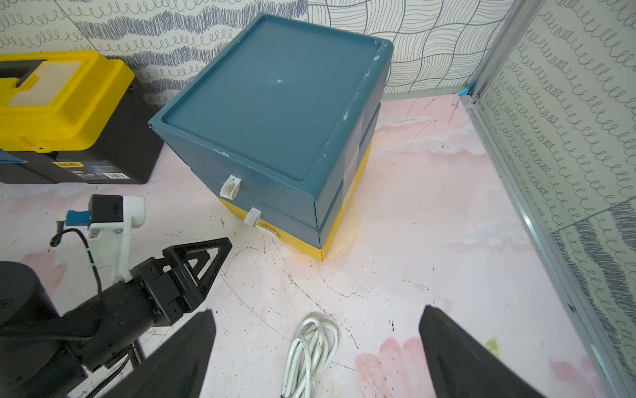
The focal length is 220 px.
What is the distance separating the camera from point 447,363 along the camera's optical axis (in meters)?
0.080

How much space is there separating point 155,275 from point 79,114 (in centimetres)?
28.9

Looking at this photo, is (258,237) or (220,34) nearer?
(258,237)

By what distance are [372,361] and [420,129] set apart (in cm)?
41.5

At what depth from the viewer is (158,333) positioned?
1.113ft

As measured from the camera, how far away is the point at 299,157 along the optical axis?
191 mm

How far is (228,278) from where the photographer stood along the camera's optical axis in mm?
369

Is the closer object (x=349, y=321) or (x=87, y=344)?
(x=87, y=344)

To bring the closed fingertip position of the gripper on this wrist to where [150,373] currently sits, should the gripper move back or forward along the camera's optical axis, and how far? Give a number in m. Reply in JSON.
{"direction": "back", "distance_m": 0.032}

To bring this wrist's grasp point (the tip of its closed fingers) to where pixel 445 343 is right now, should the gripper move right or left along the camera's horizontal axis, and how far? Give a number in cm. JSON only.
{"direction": "right", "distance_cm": 4.6}

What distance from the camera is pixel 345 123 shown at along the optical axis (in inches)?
7.93

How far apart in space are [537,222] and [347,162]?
1.337ft

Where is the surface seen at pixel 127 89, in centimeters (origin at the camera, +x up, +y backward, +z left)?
(17.8, -40.4, 34.1)

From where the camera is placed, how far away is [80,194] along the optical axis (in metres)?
0.466

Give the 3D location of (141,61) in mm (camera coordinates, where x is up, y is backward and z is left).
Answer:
(254, -456, 356)

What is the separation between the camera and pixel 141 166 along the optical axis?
0.447 m

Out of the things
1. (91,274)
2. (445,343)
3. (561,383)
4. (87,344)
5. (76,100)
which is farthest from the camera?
(91,274)

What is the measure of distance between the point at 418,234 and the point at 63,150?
1.908 feet

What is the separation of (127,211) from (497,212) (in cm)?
54.5

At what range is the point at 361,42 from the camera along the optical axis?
9.97 inches

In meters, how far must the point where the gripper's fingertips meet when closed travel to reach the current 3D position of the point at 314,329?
0.261

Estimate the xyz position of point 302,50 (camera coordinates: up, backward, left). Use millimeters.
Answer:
(155, -256, 14)

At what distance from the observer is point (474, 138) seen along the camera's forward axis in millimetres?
462

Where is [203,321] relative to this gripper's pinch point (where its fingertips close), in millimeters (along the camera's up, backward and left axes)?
(4, 7, 45)

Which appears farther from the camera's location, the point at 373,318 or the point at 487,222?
the point at 487,222

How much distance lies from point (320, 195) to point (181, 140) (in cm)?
14.2

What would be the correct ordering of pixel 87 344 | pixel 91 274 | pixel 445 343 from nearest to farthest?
1. pixel 445 343
2. pixel 87 344
3. pixel 91 274
